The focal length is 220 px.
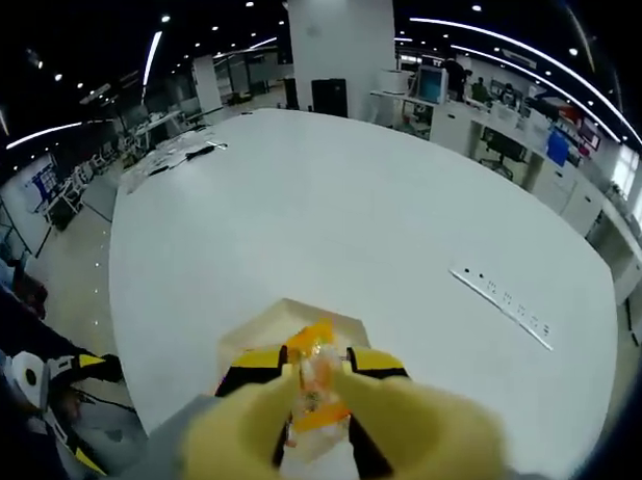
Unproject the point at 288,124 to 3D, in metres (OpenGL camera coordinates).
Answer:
(-0.161, 0.590, -0.995)

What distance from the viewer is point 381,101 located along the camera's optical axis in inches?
88.10

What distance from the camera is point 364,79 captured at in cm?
206.9

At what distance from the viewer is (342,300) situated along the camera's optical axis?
1.038 ft

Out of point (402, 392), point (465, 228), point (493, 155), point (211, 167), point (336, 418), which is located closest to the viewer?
point (402, 392)

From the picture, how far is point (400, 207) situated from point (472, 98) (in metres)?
5.252

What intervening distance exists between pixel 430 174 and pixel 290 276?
1.659ft

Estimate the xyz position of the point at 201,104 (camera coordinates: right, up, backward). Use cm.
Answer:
(-317.4, 367.3, -439.6)

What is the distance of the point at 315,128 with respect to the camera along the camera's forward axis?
0.906 meters

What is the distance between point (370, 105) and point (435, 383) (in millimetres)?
2793

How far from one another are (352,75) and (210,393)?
9.227 feet

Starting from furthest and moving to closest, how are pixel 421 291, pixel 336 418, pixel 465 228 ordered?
pixel 465 228 → pixel 421 291 → pixel 336 418

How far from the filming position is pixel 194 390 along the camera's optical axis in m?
0.215

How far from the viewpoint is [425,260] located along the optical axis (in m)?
0.358

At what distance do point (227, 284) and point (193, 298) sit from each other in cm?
7.1

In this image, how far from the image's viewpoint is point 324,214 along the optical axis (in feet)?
1.503

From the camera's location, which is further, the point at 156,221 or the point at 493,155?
the point at 493,155

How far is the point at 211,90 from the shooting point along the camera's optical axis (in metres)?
4.403

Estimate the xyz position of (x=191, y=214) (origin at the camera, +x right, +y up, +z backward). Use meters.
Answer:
(-0.335, 0.069, -0.499)

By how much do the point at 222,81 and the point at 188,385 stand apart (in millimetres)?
6898

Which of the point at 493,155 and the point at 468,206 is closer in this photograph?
the point at 468,206

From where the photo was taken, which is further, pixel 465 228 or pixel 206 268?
pixel 465 228

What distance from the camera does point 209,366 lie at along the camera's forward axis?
0.245 meters
